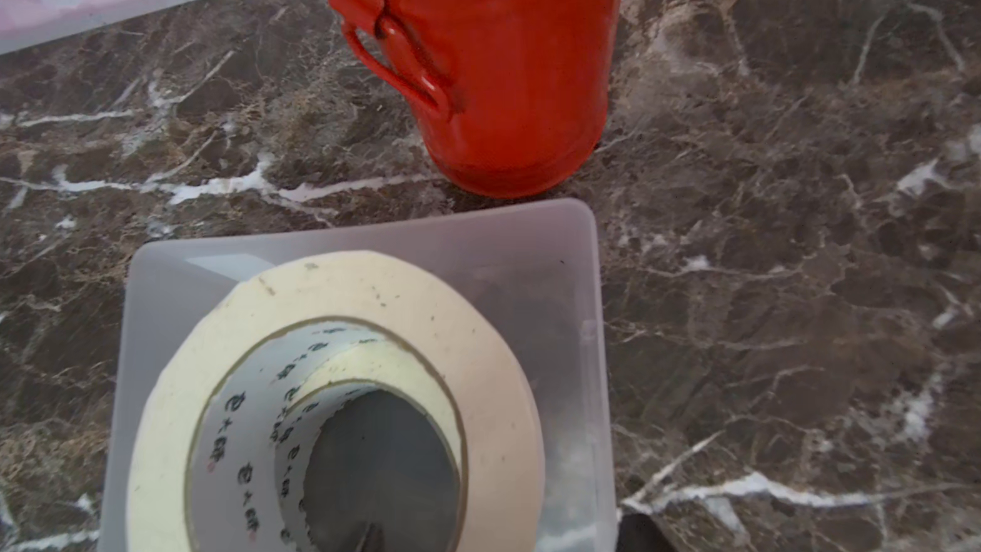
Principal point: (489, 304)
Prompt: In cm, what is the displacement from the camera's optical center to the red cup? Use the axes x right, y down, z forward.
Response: (0.0, -6.9, 11.0)

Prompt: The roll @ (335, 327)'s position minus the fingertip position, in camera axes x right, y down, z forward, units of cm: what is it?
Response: (-4.7, -4.5, 3.0)

